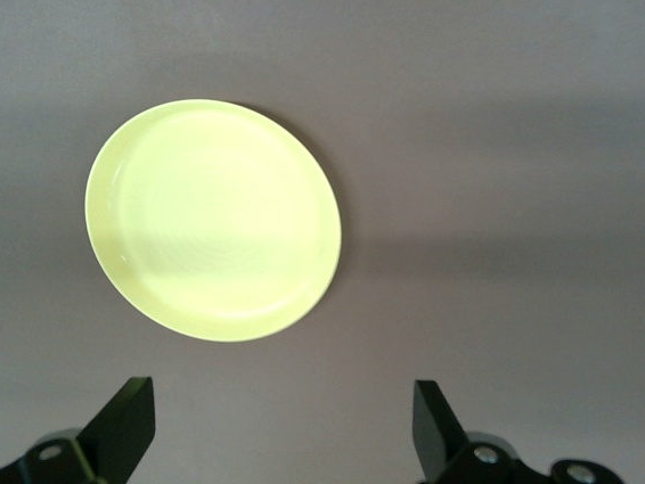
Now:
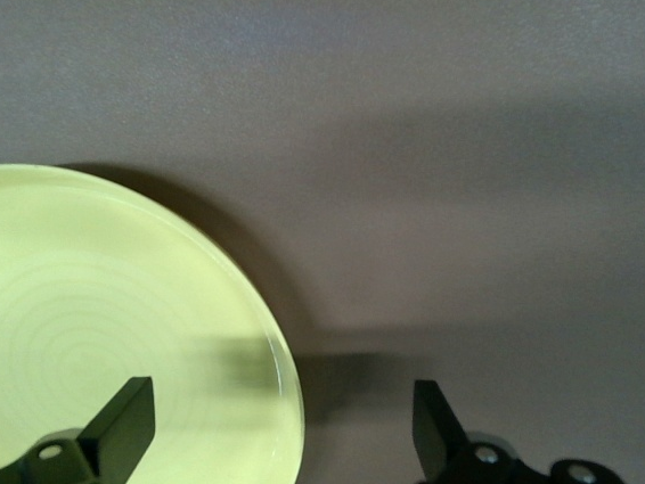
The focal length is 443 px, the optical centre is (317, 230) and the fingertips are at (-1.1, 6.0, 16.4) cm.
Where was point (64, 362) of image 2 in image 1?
[202, 213]
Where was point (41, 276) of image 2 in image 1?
[200, 161]
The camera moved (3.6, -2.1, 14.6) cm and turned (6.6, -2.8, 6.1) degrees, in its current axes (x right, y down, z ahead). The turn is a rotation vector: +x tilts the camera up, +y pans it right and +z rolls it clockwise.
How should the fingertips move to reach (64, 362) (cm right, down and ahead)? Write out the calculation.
Same point in image 1: (202, 213)
Lens distortion: small
Without the rotation = (202, 213) rotated by (-6.6, 2.8, -6.1) degrees = (226, 275)
Shift in x = 226 - 64 = 162 px
Pixels from centre = 226 - 317 = -91 px
Depth = (focal length * move right - pixels from centre * move ahead) / shift = (443 * 3.6 - (-91) * 14.6) / 162 = (1594.8 - (-1328.6)) / 162 = 2923.4 / 162 = 18.0 cm
Right of the camera = (x - centre x) * depth / focal length = (64 - 317) * 18.0 / 443 = -10.3 cm
Down from the camera = (y - centre y) * depth / focal length = (362 - 230) * 18.0 / 443 = 5.4 cm
From the fingertips = (right, down, depth) - fingertips = (-10.3, 5.4, 18.0) - (-1.1, 6.0, 16.4) = (-9.2, -0.6, 1.6) cm
If I closed now, would that point be between the fingertips? no
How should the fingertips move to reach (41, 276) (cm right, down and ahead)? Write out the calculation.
Same point in image 1: (200, 161)
Lens distortion: small
Without the rotation = (200, 161) rotated by (-6.6, 2.8, -6.1) degrees = (220, 224)
Shift in x = 220 - 41 = 179 px
Pixels from centre = 220 - 317 = -97 px
Depth = (focal length * move right - pixels from centre * move ahead) / shift = (443 * 3.6 - (-97) * 14.6) / 179 = (1594.8 - (-1416.2)) / 179 = 3011 / 179 = 16.8 cm
Right of the camera = (x - centre x) * depth / focal length = (41 - 317) * 16.8 / 443 = -10.5 cm
Down from the camera = (y - centre y) * depth / focal length = (276 - 230) * 16.8 / 443 = 1.7 cm
From the fingertips = (right, down, depth) - fingertips = (-10.5, 1.7, 16.8) - (-1.1, 6.0, 16.4) = (-9.4, -4.3, 0.4) cm
If I closed now, would that point be between the fingertips? no
